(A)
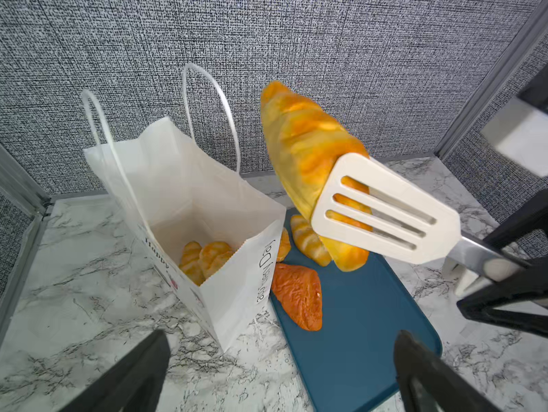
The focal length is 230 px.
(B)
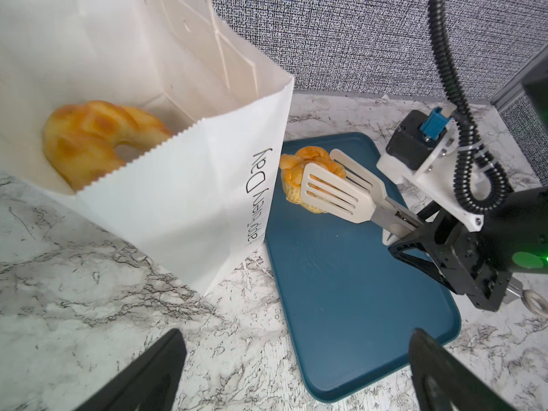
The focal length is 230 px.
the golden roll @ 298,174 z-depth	27.5 centimetres
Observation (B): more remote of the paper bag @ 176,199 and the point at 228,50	the point at 228,50
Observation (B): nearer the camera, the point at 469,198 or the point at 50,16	the point at 469,198
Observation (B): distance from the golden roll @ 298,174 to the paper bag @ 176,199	17.3 centimetres
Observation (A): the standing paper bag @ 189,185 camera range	39.7 centimetres
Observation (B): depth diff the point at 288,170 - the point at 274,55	-20.1 centimetres
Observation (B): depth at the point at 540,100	9.4 centimetres
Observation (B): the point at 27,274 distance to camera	32.0 centimetres
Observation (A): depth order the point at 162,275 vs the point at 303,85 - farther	the point at 303,85
